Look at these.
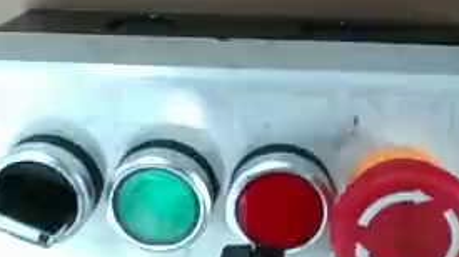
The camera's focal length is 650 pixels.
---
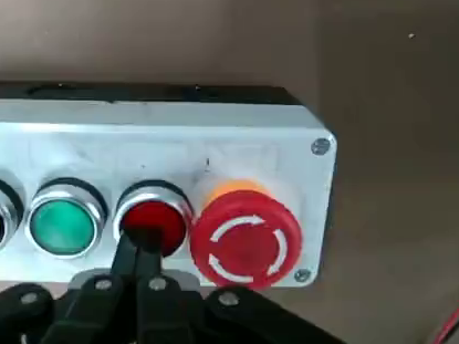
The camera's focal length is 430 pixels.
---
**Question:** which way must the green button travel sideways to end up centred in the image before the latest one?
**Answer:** right

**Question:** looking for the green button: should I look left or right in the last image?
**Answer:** left

